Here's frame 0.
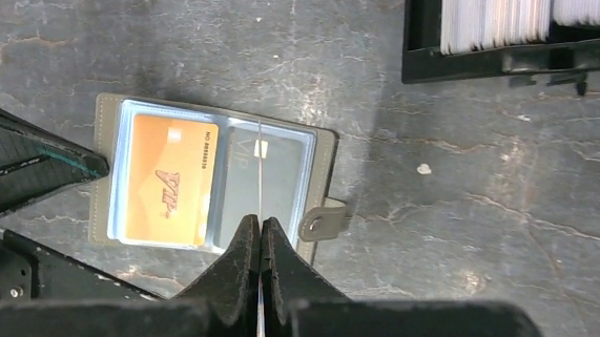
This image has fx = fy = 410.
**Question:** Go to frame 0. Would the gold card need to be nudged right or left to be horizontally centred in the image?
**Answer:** right

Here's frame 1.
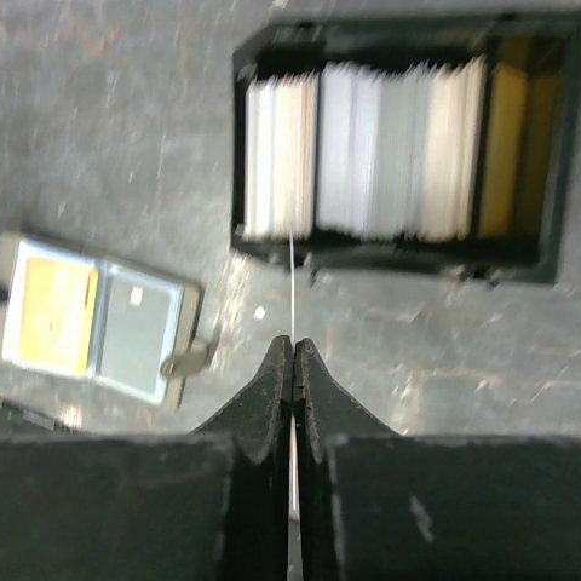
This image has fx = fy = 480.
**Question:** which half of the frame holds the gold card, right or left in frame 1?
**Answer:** left

